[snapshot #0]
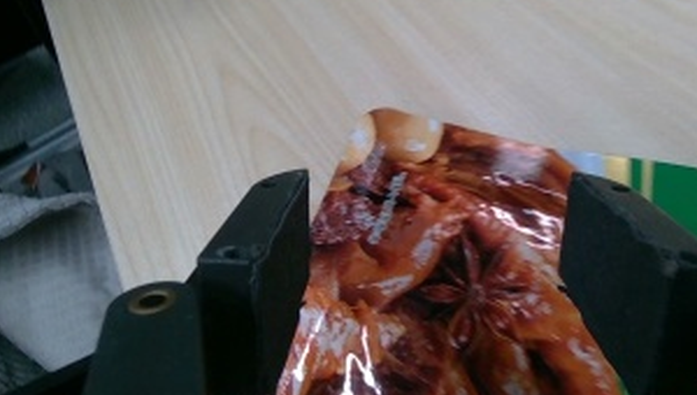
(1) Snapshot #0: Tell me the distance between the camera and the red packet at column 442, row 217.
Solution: Its depth is about 150 mm.
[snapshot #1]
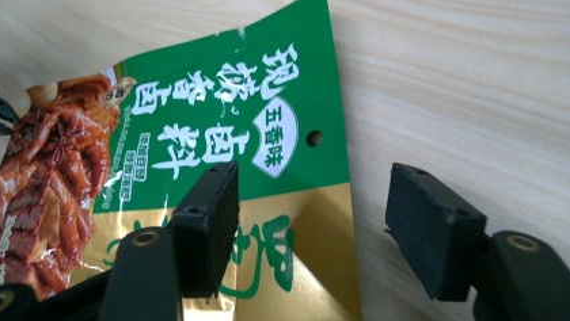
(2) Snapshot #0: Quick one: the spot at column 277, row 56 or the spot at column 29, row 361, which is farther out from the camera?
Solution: The spot at column 29, row 361 lies farther out.
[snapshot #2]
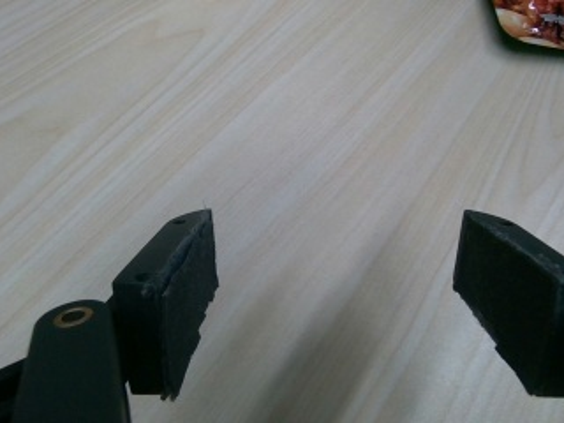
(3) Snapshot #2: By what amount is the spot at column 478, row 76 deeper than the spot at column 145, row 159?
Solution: The gap is 27 mm.
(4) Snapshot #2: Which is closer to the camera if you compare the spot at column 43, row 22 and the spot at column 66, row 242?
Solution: Should be the spot at column 66, row 242.
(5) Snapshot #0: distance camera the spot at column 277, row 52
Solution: Around 224 mm.
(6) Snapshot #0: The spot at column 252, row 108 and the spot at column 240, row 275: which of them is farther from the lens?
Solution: The spot at column 252, row 108, I'd say.
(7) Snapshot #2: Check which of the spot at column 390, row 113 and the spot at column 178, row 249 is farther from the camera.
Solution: The spot at column 390, row 113 is more distant.
